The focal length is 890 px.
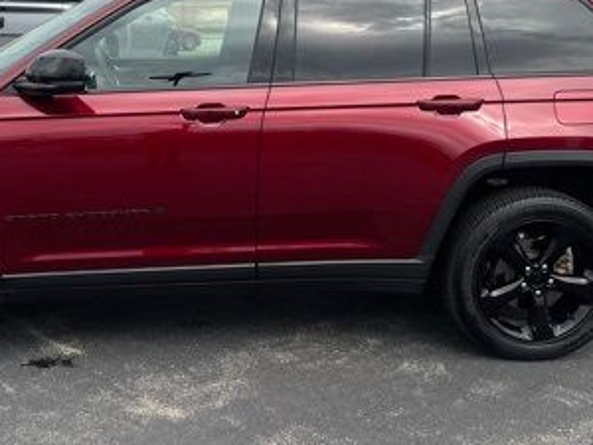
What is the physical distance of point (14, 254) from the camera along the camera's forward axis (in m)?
3.64

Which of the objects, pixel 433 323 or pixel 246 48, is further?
pixel 433 323

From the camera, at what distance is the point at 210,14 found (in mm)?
3842

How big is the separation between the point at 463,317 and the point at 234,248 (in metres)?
1.06

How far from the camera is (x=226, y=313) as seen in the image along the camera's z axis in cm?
455

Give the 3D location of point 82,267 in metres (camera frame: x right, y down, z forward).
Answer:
(-0.90, 0.19, 3.70)

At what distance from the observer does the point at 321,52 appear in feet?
12.5

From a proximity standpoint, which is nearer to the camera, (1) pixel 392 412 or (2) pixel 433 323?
(1) pixel 392 412

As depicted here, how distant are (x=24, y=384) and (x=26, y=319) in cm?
73

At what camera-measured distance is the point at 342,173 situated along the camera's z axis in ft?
12.4

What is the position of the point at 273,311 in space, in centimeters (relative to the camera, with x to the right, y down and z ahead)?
(-12, 45, 460)

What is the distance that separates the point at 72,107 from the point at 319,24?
113cm

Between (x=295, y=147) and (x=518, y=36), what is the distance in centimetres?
114

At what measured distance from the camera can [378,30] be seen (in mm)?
3871

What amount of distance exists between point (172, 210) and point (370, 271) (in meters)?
0.92

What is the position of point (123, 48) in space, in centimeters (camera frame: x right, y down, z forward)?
(-74, -75, 373)

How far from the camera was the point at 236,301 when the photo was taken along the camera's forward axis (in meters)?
4.72

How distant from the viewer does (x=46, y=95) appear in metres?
3.48

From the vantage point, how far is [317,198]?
12.5 ft

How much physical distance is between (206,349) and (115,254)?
2.25ft
